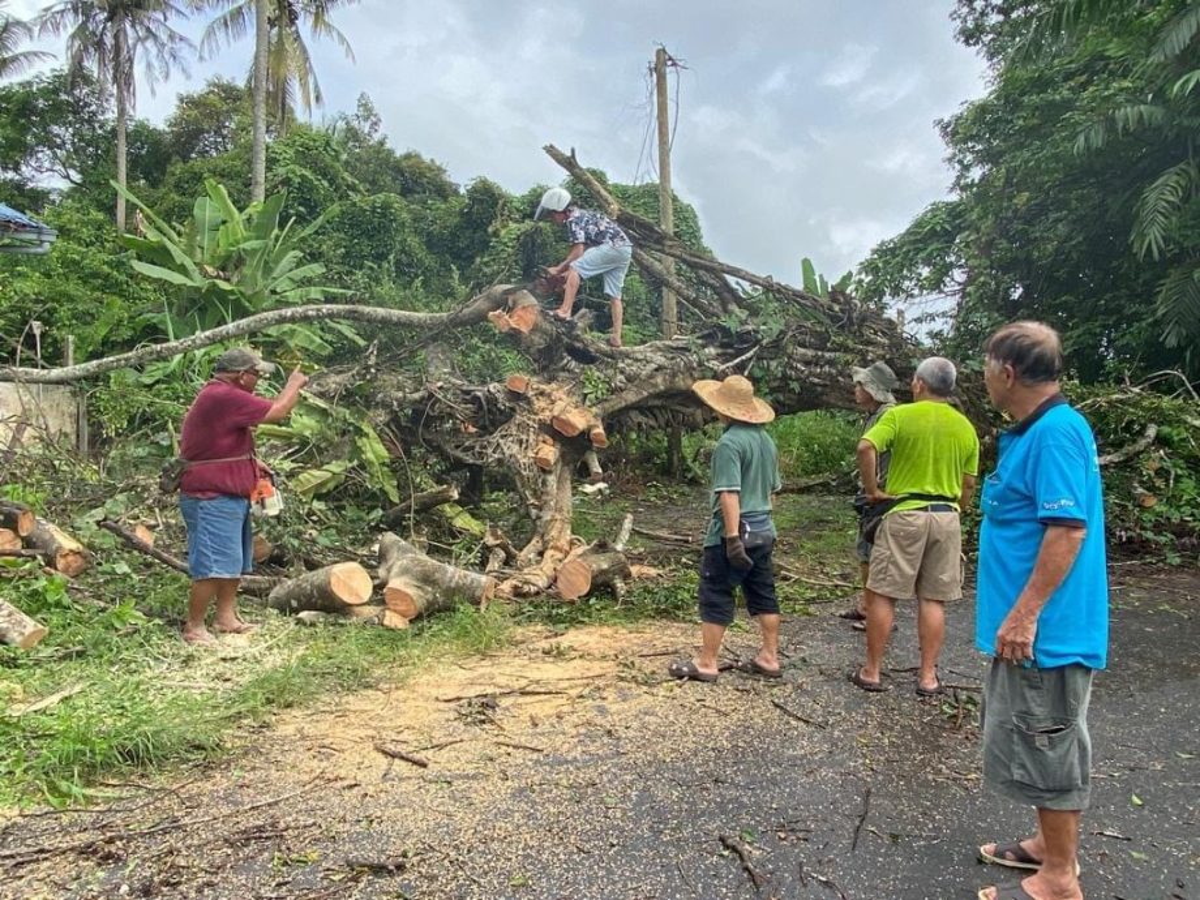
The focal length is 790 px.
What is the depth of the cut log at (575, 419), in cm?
656.6
